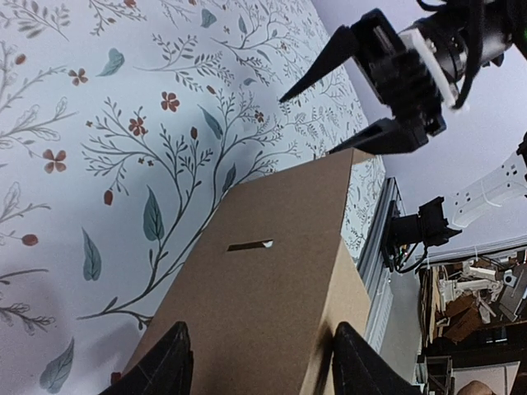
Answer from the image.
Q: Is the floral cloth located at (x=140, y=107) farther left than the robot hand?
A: Yes
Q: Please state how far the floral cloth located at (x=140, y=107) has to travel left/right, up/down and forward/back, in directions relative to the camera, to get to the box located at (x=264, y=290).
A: 8.0 centimetres right, 9.7 centimetres down, 5.0 centimetres back
